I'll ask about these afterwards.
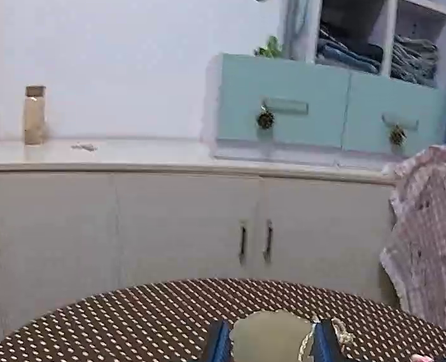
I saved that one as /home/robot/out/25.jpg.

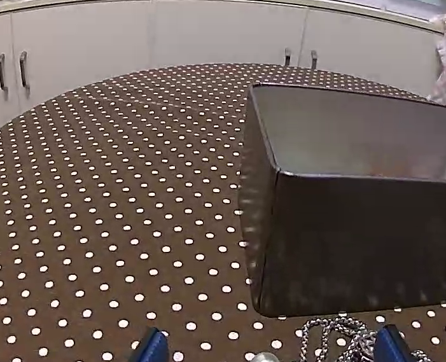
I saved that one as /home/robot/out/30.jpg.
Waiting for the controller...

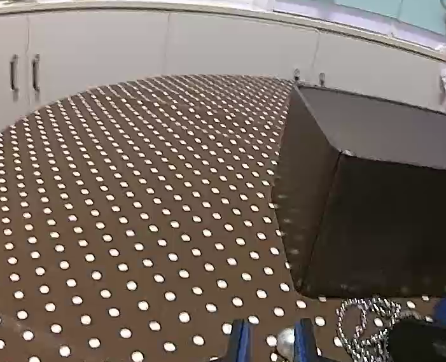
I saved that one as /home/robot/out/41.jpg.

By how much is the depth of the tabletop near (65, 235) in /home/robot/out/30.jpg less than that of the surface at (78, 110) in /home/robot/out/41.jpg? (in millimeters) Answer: 141mm
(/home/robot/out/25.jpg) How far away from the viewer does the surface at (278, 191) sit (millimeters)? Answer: 1017mm
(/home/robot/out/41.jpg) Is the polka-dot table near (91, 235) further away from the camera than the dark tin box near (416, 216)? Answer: Yes
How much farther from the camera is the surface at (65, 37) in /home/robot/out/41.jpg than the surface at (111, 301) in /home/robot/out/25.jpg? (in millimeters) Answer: 474mm
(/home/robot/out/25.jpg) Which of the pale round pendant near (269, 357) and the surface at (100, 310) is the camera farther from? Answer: The surface at (100, 310)
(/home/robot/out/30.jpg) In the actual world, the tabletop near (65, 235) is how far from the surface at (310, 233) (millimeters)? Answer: 127mm
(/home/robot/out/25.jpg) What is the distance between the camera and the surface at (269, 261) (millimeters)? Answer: 1054mm
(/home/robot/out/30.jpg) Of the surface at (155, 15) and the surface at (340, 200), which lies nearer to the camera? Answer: The surface at (340, 200)
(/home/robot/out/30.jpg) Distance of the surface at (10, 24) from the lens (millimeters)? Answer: 859mm
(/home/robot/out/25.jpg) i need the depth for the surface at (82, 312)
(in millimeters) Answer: 407mm
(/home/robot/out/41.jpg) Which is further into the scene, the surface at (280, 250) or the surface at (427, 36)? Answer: The surface at (427, 36)
